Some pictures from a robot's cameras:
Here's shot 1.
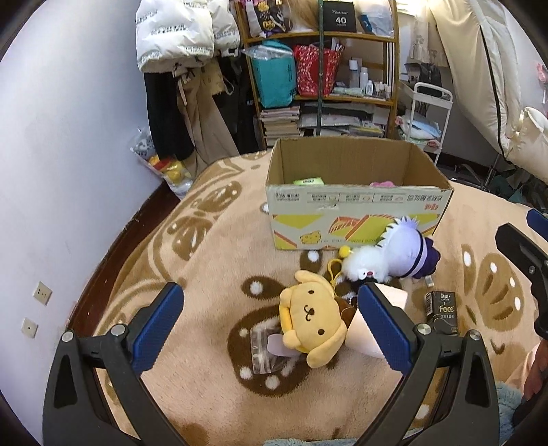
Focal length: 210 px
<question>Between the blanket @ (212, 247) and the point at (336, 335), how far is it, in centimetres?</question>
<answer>Going straight from the point at (336, 335) to the blanket @ (212, 247) covers 22.9 centimeters.</answer>
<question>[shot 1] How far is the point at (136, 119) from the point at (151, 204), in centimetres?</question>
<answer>The distance of the point at (136, 119) from the point at (151, 204) is about 51.0 centimeters.</answer>
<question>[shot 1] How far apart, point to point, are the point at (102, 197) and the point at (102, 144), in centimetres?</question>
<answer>A string stretched from the point at (102, 197) to the point at (102, 144) would measure 25.9 centimeters.</answer>
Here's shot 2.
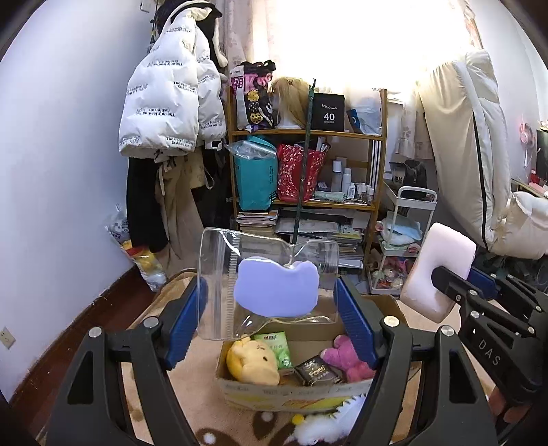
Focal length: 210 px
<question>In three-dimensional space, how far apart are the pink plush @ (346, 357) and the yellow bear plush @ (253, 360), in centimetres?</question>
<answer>Measured point to point, the pink plush @ (346, 357) and the yellow bear plush @ (253, 360) are 15.7 centimeters apart.</answer>
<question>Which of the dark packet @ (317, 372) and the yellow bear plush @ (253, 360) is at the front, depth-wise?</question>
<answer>Of the dark packet @ (317, 372) and the yellow bear plush @ (253, 360), the lower depth value goes to the yellow bear plush.</answer>
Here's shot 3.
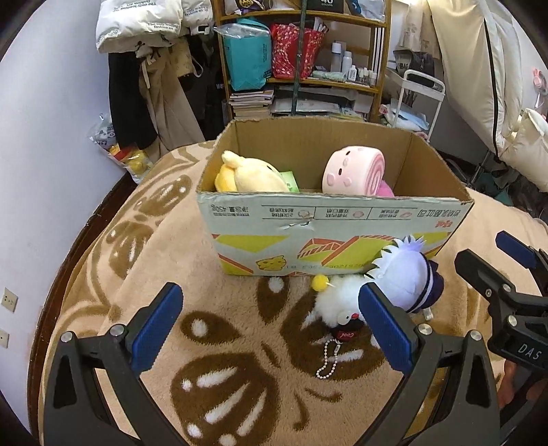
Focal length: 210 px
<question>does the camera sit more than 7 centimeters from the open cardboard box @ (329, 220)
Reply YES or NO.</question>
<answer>YES</answer>
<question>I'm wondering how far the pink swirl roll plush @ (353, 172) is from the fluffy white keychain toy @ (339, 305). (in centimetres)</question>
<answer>The vector from the fluffy white keychain toy @ (339, 305) to the pink swirl roll plush @ (353, 172) has a length of 13.1 centimeters.</answer>
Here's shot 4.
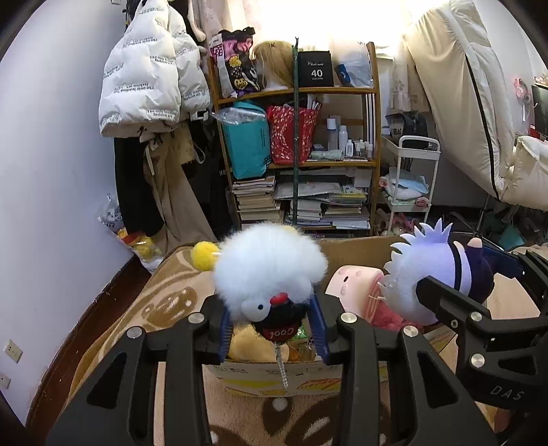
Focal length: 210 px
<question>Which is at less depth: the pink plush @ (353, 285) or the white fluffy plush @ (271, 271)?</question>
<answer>For the pink plush @ (353, 285) versus the white fluffy plush @ (271, 271), closer to the camera is the white fluffy plush.</answer>
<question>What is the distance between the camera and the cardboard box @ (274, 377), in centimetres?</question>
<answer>Looking through the camera, the cardboard box @ (274, 377) is about 13.5 centimeters away.</answer>
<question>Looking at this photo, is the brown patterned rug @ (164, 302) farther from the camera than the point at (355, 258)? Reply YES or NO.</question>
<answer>YES</answer>
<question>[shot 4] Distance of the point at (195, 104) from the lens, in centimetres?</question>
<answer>The estimated depth of the point at (195, 104) from the camera is 68.0 centimeters.</answer>
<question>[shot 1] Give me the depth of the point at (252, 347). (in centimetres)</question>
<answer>The camera is separated from the point at (252, 347) by 21.6 centimeters.</answer>
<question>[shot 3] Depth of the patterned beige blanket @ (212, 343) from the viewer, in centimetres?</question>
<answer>Along the camera's viewing axis, the patterned beige blanket @ (212, 343) is 17.4 centimeters out.</answer>
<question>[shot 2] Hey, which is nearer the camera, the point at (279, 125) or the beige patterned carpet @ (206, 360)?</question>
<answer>Comparing the point at (279, 125) and the beige patterned carpet @ (206, 360), the smaller distance from the camera belongs to the beige patterned carpet @ (206, 360).</answer>
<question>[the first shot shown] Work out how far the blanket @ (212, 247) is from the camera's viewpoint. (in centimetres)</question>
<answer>In camera coordinates, the blanket @ (212, 247) has a depth of 33.1 centimeters.</answer>
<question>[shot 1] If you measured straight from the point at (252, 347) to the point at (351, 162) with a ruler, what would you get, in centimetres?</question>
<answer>From the point at (252, 347) to the point at (351, 162) it is 31.9 centimeters.</answer>
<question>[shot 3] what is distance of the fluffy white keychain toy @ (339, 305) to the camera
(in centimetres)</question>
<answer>Along the camera's viewing axis, the fluffy white keychain toy @ (339, 305) is 16.0 centimeters out.</answer>
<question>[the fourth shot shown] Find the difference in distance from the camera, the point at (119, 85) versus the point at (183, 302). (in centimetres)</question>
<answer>The camera's distance to the point at (119, 85) is greater than its distance to the point at (183, 302) by 9.5 centimeters.</answer>
